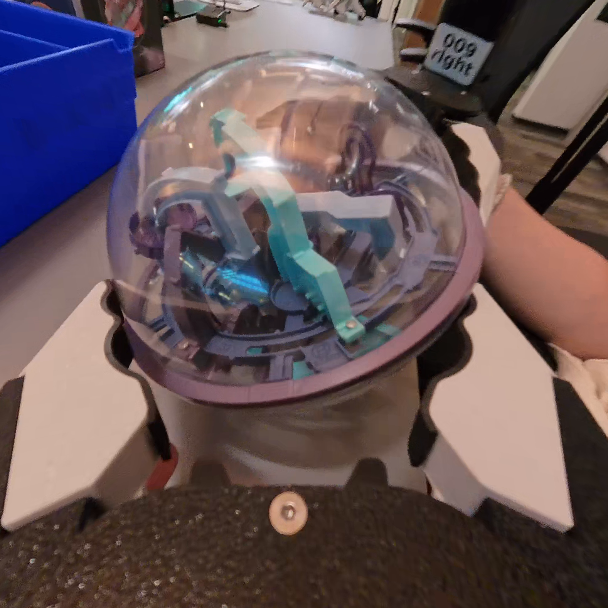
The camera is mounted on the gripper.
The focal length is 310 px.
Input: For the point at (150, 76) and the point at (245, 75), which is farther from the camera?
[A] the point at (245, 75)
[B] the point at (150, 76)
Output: [B] the point at (150, 76)
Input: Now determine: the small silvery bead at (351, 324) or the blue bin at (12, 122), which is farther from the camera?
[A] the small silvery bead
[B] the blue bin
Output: [B] the blue bin
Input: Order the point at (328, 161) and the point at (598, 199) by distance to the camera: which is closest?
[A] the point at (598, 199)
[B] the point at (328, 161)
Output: [B] the point at (328, 161)
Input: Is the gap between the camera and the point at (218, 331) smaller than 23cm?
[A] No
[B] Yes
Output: [B] Yes
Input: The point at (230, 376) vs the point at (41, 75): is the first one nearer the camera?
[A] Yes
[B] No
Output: [A] Yes
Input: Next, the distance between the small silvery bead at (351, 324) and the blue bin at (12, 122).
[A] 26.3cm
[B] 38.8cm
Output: [A] 26.3cm
